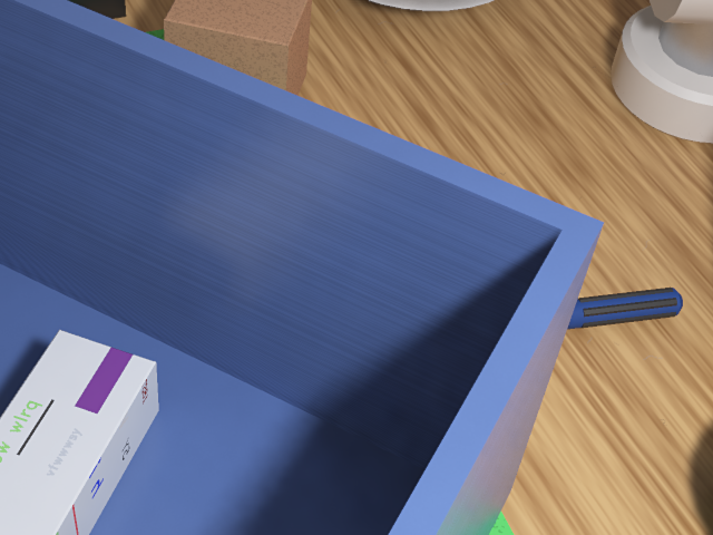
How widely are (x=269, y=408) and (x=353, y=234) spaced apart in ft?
0.414

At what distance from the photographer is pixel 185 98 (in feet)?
1.456

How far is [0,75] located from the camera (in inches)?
19.18

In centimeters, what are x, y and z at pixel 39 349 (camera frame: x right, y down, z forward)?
(-14.5, 3.7, 55.3)

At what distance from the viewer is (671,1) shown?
0.652m

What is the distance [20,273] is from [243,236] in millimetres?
155

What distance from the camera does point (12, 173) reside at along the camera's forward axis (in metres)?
0.529

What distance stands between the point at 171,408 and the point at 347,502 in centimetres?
9.0

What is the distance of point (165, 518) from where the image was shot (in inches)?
19.74

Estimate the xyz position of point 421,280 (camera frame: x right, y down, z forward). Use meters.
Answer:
(0.024, 0.005, 0.448)

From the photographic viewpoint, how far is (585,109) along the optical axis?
71.2 centimetres

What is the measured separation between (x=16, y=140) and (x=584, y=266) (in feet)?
0.824

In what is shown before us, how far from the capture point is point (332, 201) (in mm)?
443

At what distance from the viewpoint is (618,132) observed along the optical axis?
70.1cm

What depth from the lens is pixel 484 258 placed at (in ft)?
1.393

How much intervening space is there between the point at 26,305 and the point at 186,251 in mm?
108

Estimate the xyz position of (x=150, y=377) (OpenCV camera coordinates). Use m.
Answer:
(-0.086, 0.046, 0.509)
